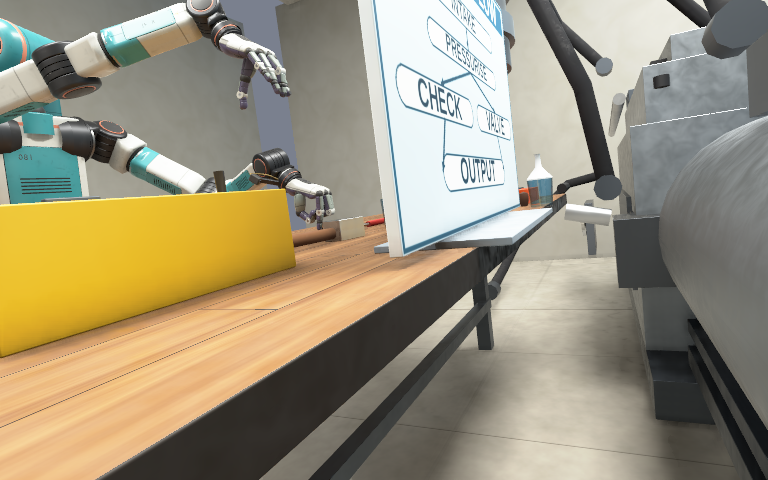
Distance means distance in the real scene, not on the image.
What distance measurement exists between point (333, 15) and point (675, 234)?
17.255 feet

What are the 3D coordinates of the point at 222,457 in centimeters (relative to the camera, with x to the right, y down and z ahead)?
(-7.6, 10.3, 21.1)

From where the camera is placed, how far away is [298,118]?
19.295ft

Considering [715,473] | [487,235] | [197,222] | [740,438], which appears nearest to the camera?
[197,222]

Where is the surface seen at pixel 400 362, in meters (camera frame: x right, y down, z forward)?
(0.087, 0.647, 2.360)

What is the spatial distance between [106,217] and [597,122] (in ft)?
5.674

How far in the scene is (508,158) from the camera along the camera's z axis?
117.9 centimetres

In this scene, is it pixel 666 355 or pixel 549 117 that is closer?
pixel 666 355

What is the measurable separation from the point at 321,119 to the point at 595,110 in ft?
14.629

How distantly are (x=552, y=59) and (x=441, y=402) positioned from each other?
12.735ft

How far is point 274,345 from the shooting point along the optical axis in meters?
0.295

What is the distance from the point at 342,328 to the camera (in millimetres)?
315

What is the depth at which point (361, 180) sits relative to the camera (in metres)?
5.599

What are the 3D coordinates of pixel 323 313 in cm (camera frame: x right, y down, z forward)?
(-5.0, 6.0, 36.6)

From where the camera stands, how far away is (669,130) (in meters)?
1.646

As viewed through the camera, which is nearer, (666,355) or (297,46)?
(666,355)

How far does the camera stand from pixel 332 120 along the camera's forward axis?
5662 millimetres

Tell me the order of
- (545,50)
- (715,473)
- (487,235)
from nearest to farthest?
1. (487,235)
2. (715,473)
3. (545,50)

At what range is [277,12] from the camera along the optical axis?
19.020ft

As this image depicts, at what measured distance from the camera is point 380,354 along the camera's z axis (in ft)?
1.179

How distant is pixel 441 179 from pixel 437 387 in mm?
1528

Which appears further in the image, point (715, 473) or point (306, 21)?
point (306, 21)

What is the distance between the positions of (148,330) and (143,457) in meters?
0.233
